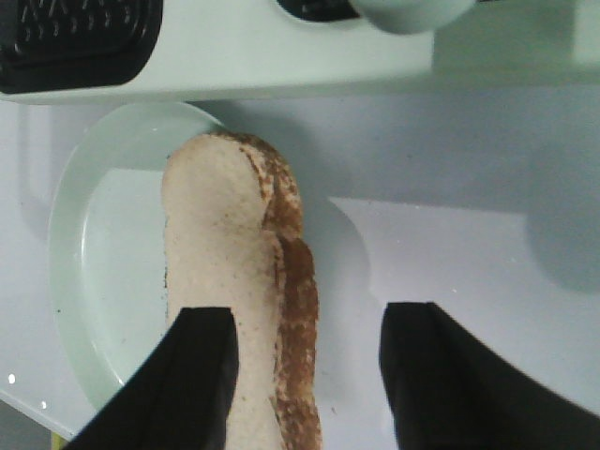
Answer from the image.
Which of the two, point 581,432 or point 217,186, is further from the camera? point 217,186
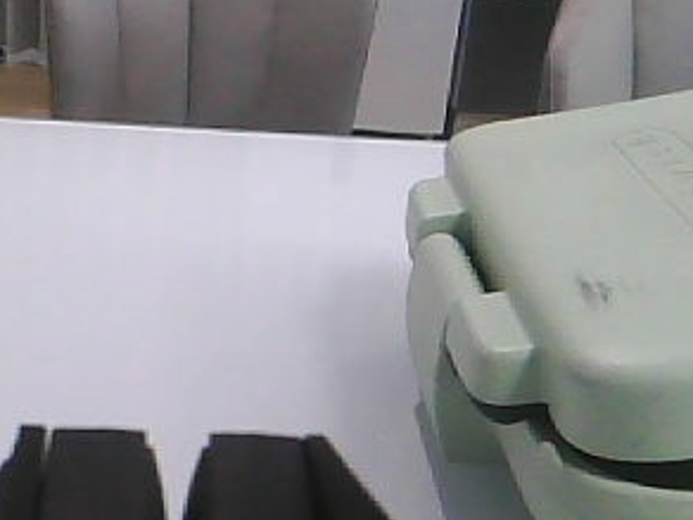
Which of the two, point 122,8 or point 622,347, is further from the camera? point 122,8
